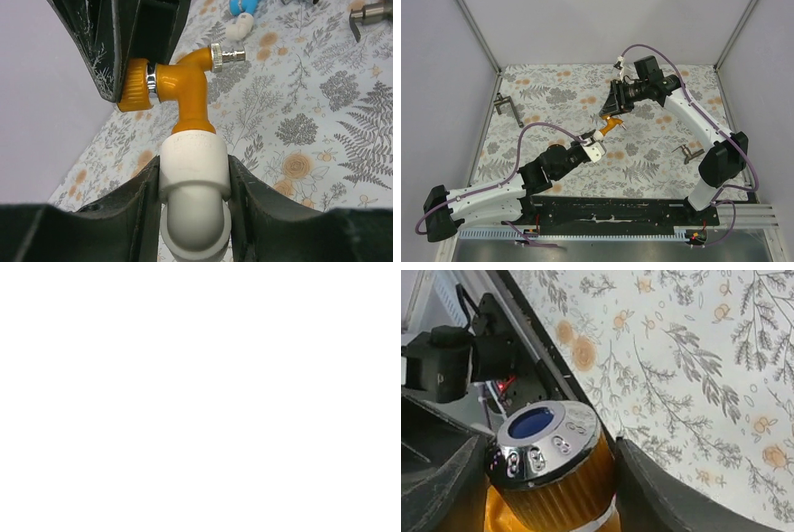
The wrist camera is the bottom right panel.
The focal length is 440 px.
Question: How much lateral travel brings the tool tip in line with the ribbed knob seen at (544, 463)? [centimetres]
Answer: left by 0.2 centimeters

